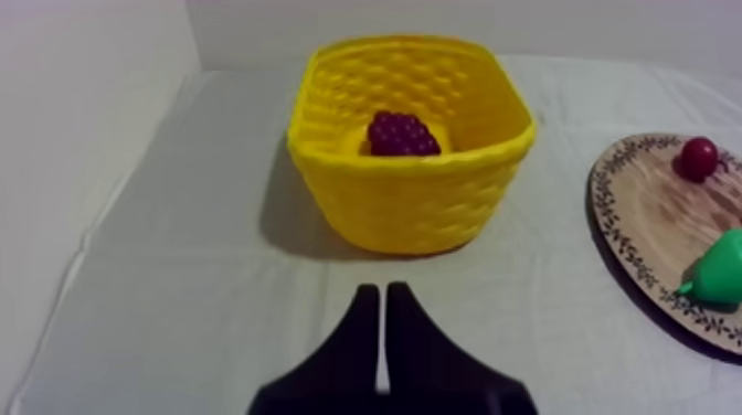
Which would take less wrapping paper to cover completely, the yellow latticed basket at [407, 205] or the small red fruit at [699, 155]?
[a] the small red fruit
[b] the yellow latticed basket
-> [a] the small red fruit
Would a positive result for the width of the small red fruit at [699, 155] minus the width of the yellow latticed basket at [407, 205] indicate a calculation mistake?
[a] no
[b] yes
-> [b] yes
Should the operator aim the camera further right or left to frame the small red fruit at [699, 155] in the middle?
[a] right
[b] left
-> [a] right
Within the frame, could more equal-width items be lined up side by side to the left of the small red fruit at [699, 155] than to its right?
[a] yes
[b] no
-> [a] yes
